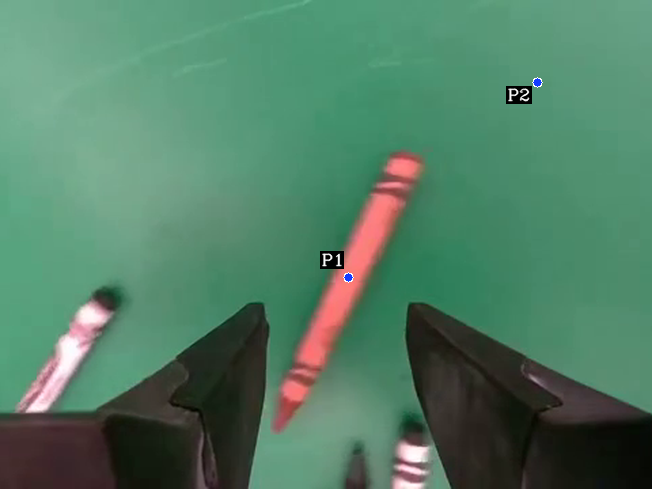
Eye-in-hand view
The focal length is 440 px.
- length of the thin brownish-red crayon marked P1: 10.4cm
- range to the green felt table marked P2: 14.1cm
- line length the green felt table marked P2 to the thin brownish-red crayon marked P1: 8.8cm
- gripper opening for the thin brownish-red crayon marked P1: 1.1cm
